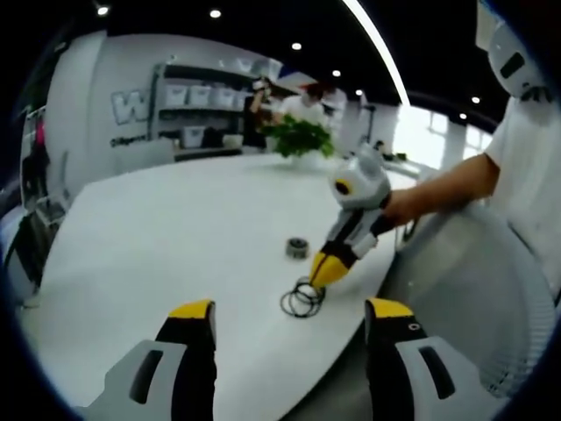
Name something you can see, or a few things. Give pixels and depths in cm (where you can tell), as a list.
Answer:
- wheel (297,248): 31.9 cm
- rings (302,299)

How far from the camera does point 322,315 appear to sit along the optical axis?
21.9cm

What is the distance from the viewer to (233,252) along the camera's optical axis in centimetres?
31.9

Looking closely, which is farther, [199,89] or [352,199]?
[199,89]

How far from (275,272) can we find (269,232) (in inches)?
4.71

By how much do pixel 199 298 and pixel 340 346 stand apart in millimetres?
192

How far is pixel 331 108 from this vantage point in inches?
155.19

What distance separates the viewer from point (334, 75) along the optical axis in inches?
143.70

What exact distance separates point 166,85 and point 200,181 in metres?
1.707

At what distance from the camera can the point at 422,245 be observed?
31.0 cm

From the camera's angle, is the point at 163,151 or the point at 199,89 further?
the point at 199,89

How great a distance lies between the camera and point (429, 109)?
129.06 inches

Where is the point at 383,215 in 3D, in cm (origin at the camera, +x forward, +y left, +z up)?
(22.2, -12.8, 0.1)

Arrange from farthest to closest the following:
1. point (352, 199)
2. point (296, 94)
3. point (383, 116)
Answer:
point (383, 116) > point (296, 94) > point (352, 199)

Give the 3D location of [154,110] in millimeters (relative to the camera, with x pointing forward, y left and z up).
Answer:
(1379, 1395, 1125)

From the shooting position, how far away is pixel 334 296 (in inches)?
9.85

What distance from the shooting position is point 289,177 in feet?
2.739

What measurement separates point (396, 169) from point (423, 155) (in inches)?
85.50
